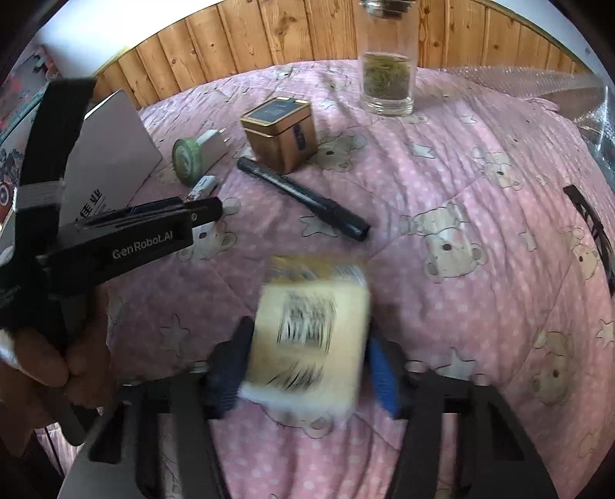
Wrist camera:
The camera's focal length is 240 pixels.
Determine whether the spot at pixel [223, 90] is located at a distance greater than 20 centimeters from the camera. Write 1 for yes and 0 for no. 1
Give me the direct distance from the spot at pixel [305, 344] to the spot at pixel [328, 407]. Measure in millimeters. It's about 29 millimeters.
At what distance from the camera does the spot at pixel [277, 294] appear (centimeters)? 10.4 centimeters.
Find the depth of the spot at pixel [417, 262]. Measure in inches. Roughly 5.0 inches from the viewpoint.
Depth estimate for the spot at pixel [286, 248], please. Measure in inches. Roughly 5.8 inches from the viewpoint.
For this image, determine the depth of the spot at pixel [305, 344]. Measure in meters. About 0.093 meters from the camera.
